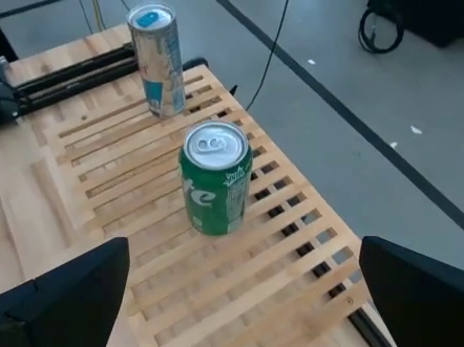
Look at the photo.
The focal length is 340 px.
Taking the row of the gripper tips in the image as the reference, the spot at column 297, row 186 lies above it.
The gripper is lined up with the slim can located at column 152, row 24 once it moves 8.0 cm left and 9.4 cm up.
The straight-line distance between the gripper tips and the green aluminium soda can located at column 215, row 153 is 18.4 cm.
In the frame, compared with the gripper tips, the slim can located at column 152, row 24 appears higher.
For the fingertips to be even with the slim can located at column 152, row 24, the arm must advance 30.8 cm.
